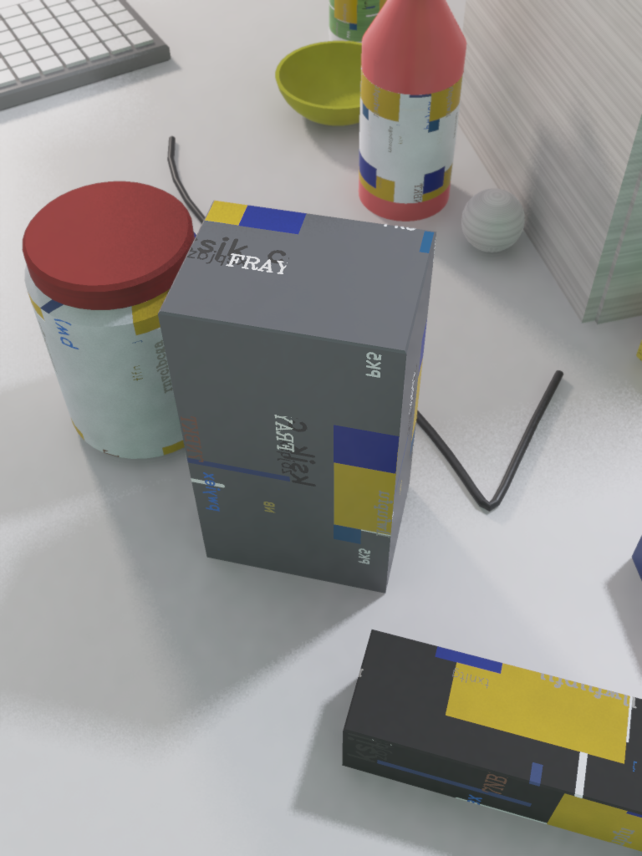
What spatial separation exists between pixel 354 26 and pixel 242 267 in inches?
18.46

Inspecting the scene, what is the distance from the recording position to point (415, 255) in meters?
0.353

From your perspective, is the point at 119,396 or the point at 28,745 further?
the point at 119,396

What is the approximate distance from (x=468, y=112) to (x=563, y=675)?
421 millimetres

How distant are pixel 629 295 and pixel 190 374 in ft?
1.012

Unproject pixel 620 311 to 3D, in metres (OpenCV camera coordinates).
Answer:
(0.180, -0.070, 0.563)

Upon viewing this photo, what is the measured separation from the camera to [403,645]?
1.286 feet

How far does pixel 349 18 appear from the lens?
28.93 inches

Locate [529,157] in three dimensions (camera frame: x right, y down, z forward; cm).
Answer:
(13.1, -17.0, 59.1)

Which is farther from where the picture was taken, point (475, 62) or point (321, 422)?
point (475, 62)

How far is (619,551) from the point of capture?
1.530ft

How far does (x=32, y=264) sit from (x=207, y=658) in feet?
0.642

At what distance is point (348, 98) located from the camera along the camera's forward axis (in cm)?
71.7

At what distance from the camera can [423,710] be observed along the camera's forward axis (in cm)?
37.4

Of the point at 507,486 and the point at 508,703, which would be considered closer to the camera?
the point at 508,703

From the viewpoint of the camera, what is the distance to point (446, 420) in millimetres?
520

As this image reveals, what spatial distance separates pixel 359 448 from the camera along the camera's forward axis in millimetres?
369

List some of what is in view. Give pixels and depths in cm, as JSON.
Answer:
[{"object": "jar", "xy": [109, 309], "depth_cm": 41.9}, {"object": "box", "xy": [299, 386], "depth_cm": 34.9}]
